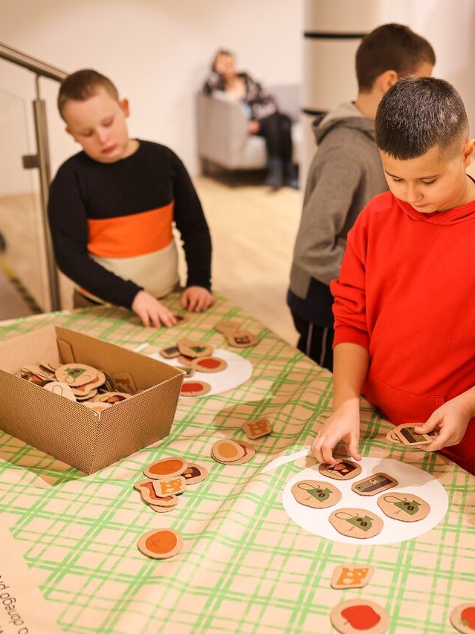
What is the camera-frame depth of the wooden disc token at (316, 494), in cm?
126.8
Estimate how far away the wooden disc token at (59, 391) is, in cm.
145.1
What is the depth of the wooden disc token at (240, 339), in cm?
187.3
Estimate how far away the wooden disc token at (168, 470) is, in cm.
135.8
